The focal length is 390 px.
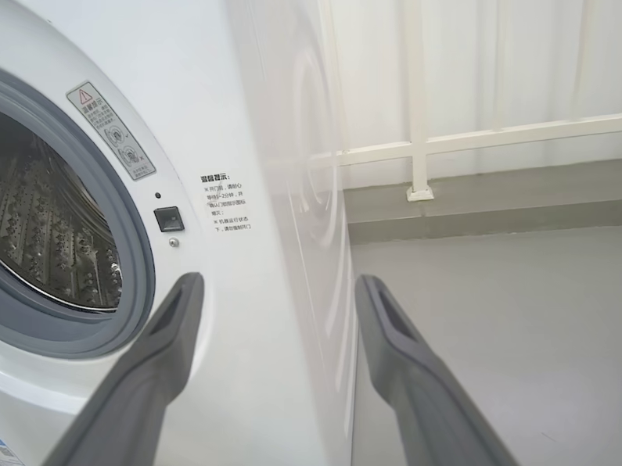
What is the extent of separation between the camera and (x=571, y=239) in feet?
3.144

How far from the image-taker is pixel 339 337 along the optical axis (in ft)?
1.700

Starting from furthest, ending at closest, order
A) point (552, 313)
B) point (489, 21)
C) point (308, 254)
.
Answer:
1. point (489, 21)
2. point (552, 313)
3. point (308, 254)

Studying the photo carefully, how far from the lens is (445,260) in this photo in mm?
966

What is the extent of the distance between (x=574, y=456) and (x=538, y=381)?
0.125 m

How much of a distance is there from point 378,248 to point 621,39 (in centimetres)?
73.0

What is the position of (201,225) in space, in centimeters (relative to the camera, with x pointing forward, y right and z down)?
(28.3, -8.3, -0.5)

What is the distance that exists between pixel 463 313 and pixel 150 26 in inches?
29.99

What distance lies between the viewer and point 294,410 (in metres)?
0.373

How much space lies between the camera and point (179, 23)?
21.5 cm

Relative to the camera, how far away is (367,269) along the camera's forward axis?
38.95 inches

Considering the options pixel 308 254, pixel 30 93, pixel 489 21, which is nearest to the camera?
pixel 30 93

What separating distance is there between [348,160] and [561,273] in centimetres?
53.9

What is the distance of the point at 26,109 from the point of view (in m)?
0.269

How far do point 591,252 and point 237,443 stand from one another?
872 mm

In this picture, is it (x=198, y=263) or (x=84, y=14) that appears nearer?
(x=84, y=14)

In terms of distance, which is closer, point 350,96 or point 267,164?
point 267,164

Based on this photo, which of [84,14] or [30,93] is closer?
[84,14]

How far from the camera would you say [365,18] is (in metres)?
0.915

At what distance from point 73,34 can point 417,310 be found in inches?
30.30

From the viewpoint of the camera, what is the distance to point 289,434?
0.393 m

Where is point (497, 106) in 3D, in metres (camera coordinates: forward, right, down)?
(0.986, 0.459, -0.311)

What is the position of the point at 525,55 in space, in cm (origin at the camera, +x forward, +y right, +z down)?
(93.8, 50.4, -42.0)
